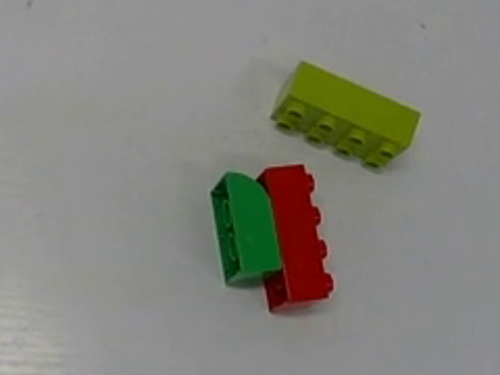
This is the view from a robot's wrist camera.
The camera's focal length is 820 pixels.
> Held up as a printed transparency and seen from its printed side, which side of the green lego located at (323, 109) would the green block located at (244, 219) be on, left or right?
left
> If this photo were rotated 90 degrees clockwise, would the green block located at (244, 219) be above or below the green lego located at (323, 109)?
above
